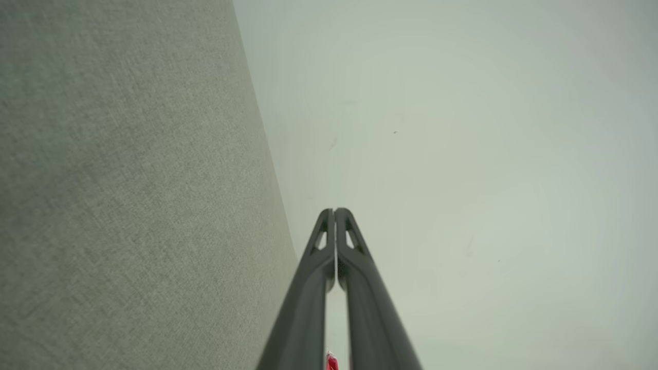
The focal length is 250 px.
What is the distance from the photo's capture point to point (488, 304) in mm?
741

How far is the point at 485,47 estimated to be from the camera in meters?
0.47

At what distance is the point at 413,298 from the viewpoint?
30.35 inches

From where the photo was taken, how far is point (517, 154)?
0.56 m

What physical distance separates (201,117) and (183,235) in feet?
0.30

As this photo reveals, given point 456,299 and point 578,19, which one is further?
point 456,299

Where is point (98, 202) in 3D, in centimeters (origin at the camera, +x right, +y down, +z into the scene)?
(-11.0, 1.2, 11.8)

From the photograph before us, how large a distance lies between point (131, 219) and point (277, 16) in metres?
0.48

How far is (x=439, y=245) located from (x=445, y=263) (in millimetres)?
60

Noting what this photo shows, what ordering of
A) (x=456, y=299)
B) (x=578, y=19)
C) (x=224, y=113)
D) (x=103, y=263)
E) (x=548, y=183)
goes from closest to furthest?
(x=103, y=263) < (x=224, y=113) < (x=578, y=19) < (x=548, y=183) < (x=456, y=299)

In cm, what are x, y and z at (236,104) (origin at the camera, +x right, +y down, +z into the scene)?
(-9.5, -7.6, 26.1)

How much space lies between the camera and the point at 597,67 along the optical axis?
45.9cm

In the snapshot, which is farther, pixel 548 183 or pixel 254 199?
pixel 548 183

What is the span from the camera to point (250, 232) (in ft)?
0.85

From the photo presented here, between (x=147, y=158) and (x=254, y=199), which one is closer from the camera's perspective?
(x=147, y=158)

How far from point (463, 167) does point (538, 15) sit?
1.049 feet

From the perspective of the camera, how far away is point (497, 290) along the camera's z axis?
70.9cm

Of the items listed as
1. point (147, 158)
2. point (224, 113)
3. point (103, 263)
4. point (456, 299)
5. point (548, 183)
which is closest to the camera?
point (103, 263)

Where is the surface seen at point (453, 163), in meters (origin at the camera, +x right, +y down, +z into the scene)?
(0.298, -0.033, 0.592)

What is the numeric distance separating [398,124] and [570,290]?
2.301ft

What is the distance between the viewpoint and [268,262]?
301 millimetres

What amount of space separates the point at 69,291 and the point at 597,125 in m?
0.80

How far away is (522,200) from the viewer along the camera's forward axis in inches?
23.87
